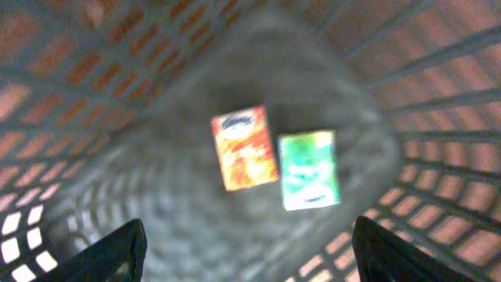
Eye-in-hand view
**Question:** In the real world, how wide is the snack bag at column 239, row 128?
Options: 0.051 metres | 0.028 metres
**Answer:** 0.051 metres

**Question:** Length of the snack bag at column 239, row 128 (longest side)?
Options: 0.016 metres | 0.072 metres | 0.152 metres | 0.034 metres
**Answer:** 0.072 metres

